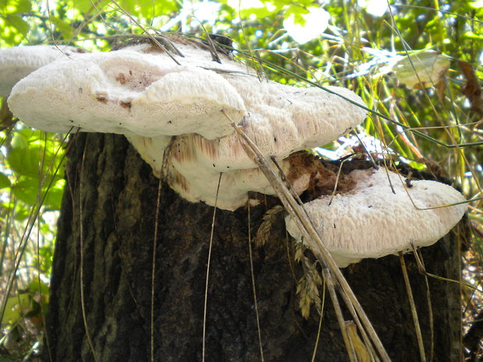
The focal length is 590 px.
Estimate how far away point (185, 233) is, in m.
0.534
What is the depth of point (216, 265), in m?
0.526
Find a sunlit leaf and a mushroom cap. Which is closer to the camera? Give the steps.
Sunlit leaf: at (421, 68), depth: about 60.5 cm
Mushroom cap: at (125, 96), depth: about 39.8 cm
Compare the depths: 39.8 < 60.5
Closer to the camera: mushroom cap
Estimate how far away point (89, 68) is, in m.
0.403
